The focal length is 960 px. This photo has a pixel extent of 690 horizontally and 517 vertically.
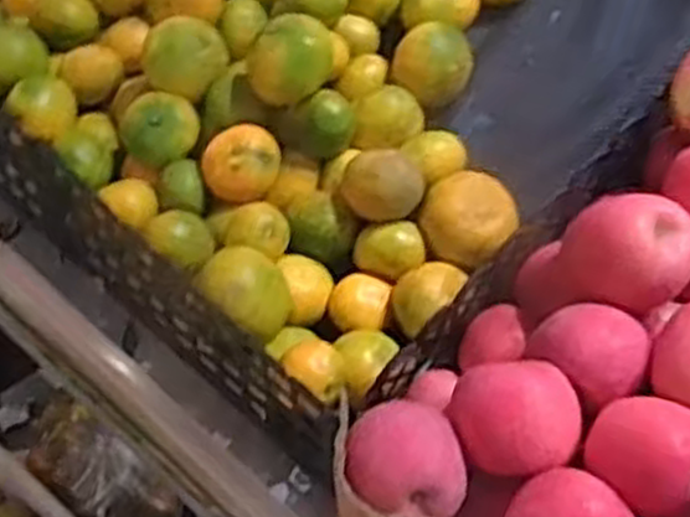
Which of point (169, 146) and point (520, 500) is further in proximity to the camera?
point (169, 146)

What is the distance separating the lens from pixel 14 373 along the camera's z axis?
1541 mm

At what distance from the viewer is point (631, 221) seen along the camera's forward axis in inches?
26.37

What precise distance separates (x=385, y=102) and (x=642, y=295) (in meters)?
0.29

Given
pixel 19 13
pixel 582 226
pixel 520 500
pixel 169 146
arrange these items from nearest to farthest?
pixel 520 500 → pixel 582 226 → pixel 169 146 → pixel 19 13

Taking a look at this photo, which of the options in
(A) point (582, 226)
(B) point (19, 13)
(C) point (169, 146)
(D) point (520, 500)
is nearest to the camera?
(D) point (520, 500)

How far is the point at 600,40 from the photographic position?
36.14 inches

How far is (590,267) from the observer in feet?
2.23

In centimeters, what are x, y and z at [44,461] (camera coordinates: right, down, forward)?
(-49.7, 33.6, 151.4)

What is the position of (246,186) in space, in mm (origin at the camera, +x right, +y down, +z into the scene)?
(-87, -62, 834)

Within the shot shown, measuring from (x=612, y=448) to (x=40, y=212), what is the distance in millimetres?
569

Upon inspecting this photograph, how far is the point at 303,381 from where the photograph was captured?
710 millimetres

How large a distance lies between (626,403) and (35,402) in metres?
1.37

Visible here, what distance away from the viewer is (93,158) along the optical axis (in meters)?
0.84

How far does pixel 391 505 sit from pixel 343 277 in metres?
0.26

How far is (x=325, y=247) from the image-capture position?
83.0cm

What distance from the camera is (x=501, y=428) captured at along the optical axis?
24.66 inches

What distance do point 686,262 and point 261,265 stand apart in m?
0.30

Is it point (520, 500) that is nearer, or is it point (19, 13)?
point (520, 500)

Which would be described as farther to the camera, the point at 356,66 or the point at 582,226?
the point at 356,66

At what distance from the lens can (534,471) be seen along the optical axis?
0.62 meters

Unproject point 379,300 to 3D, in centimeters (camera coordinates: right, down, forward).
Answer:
(2.7, 3.6, 81.3)

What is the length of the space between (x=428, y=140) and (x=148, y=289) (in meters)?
0.28
